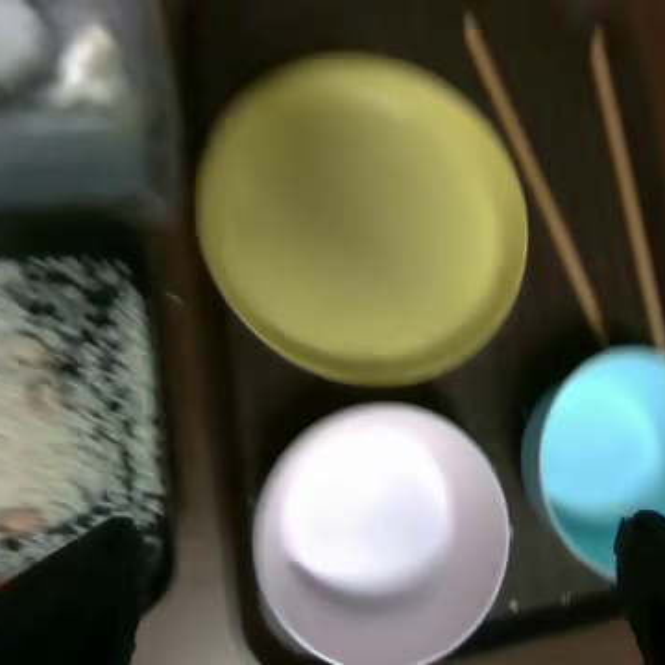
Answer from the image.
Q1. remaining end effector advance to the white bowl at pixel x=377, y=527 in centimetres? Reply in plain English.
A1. I'd say 16.4cm.

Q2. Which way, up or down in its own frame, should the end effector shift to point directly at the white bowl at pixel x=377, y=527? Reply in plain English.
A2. Move the gripper down.

